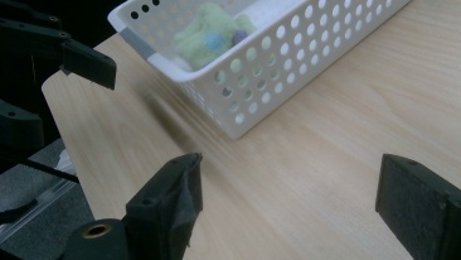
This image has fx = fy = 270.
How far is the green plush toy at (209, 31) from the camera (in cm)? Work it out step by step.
Actual size ≈ 6.8 cm
Edges: (178, 55), (229, 16)
Size in pixels = sqrt((229 - 178)^2 + (55 - 16)^2) = 64 px
Distance = focal length * actual size / size in pixels = 270 * 6.8 / 64 = 28.7 cm
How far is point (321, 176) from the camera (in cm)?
20.6
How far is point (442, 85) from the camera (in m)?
0.22
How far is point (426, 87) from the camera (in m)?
0.22
